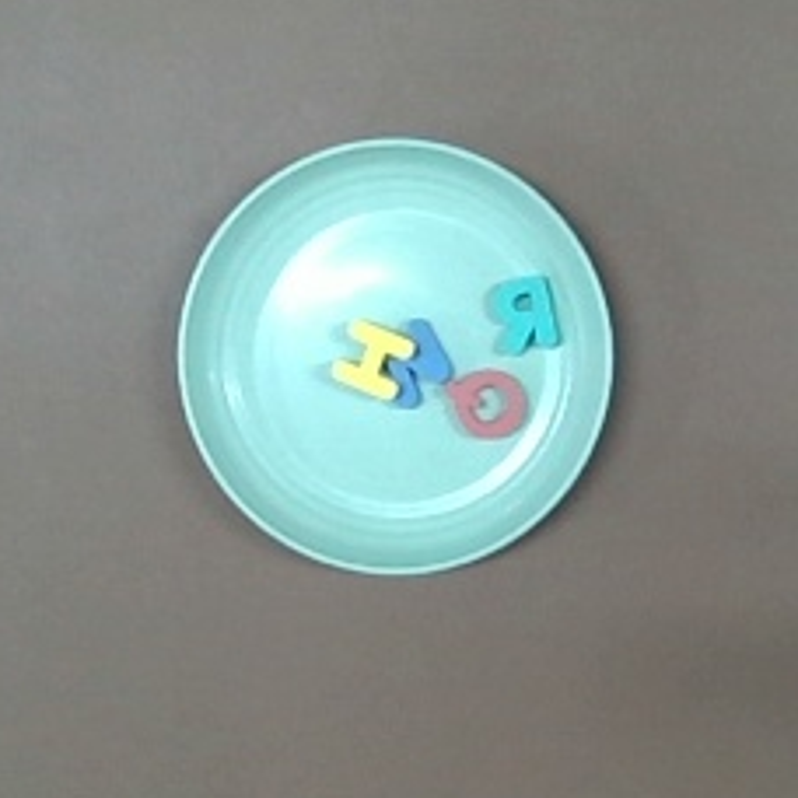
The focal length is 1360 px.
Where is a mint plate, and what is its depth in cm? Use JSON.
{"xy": [292, 456], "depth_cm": 64.5}
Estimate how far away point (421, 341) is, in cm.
63.9
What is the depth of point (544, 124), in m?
0.63
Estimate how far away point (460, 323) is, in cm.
63.9
